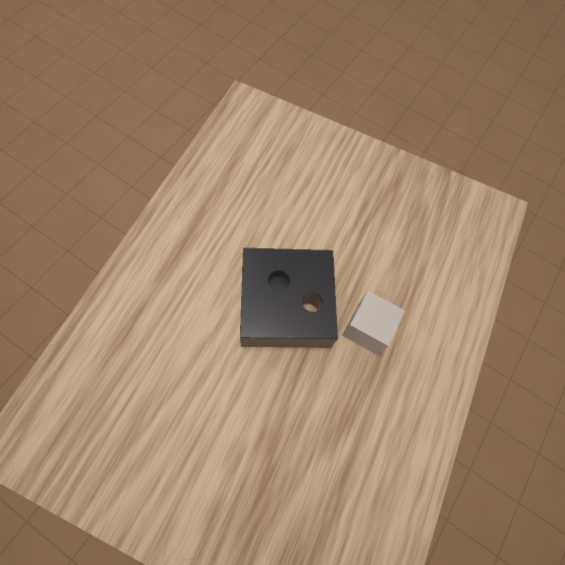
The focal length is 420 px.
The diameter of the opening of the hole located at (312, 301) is 1.4 cm.
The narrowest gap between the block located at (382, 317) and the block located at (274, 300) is 0.8 cm.
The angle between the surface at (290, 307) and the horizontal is 0°.
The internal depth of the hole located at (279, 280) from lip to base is 1.1 cm.
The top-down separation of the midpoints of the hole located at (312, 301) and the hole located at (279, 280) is 2.8 cm.
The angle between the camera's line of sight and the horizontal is 68°.
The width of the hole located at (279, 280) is 1.6 cm.
